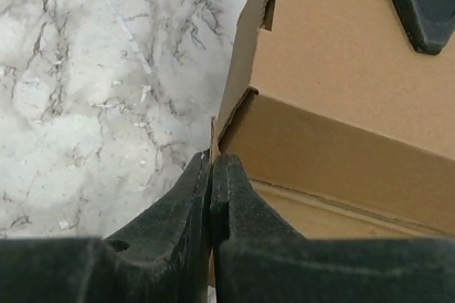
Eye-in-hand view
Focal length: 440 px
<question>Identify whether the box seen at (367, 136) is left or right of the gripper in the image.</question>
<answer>right</answer>
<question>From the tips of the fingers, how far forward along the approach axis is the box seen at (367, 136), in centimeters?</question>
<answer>0.8 cm</answer>
